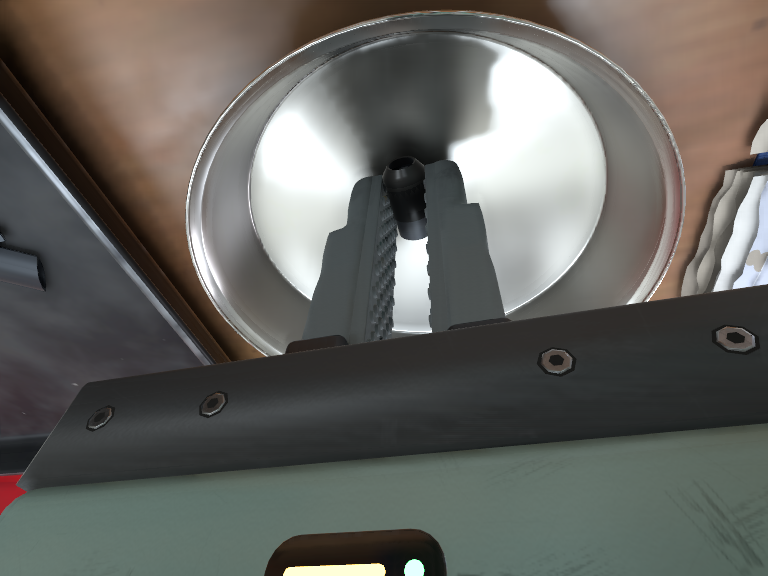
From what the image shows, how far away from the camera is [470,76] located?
12.9 centimetres

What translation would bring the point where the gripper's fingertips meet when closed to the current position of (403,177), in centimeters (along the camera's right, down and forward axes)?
(-0.3, -0.3, -1.4)

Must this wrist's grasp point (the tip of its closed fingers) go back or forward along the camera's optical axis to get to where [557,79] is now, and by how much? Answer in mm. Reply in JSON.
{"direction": "back", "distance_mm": 21}

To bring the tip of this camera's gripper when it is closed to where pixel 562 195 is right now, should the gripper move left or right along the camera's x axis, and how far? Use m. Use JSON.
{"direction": "right", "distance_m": 0.054}

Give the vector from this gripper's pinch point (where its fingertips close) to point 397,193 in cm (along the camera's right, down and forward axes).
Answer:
(-0.5, 0.1, -1.0)

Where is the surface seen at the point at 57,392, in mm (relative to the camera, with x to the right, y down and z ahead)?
(-200, 64, 274)

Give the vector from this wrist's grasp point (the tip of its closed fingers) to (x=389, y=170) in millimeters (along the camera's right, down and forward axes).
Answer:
(-7, -5, -12)

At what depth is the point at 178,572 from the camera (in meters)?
0.05

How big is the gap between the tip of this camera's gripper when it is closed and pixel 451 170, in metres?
0.02

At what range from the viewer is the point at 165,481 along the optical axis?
0.197ft

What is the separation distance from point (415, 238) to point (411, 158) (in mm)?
26

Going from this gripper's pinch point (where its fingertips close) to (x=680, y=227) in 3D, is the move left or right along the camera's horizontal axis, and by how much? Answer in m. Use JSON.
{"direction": "right", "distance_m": 0.076}

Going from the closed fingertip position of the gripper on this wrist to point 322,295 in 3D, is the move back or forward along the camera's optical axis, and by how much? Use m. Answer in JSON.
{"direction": "back", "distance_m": 0.046}

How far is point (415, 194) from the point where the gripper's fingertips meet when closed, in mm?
10

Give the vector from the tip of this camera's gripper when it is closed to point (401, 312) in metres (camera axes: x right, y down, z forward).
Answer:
(-0.001, 0.042, 0.052)

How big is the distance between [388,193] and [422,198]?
1.1 centimetres

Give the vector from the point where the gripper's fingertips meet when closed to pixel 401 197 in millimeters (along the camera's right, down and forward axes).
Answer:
(-3, 3, -10)

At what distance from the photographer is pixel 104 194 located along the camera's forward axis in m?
0.17

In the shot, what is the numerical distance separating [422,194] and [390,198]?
0.034 feet

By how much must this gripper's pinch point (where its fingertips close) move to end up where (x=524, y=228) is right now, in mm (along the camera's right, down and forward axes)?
(44, 9, 17)
